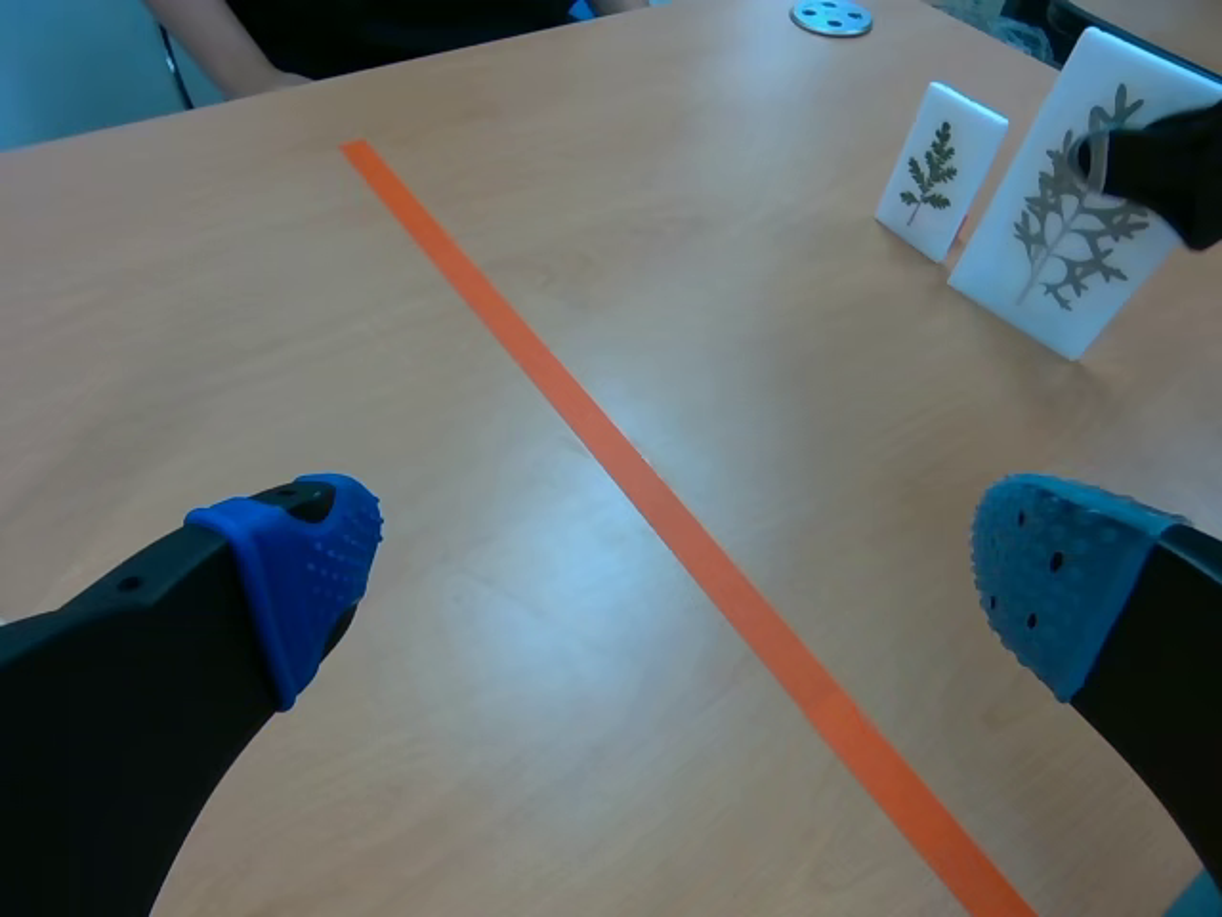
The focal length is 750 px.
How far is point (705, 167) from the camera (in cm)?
50.0
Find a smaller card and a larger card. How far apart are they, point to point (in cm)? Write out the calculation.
Smaller card: at (936, 170), depth: about 45.4 cm
Larger card: at (1070, 201), depth: about 39.1 cm
Difference across the image: about 6.0 cm
Depth difference = 45.4 - 39.1 = 6.3 cm
Distance = sqrt(difference across the image^2 + depth difference^2) = sqrt(6.0^2 + 6.3^2) = 8.7 cm
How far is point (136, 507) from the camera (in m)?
0.329
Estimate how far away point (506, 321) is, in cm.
40.7
